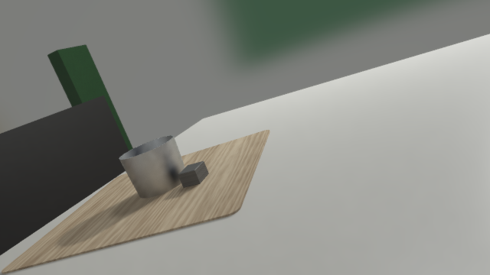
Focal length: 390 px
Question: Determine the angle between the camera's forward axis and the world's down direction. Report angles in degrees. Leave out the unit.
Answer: 77

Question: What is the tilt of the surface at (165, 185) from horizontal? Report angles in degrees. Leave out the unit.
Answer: 86

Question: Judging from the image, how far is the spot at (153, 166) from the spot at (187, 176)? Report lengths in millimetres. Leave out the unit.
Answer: 50

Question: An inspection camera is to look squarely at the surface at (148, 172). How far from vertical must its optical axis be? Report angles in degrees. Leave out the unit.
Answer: 87

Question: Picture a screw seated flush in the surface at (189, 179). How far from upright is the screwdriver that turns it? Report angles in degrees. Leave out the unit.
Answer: 90

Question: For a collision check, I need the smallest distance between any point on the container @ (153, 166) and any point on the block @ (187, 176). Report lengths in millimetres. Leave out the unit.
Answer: 11

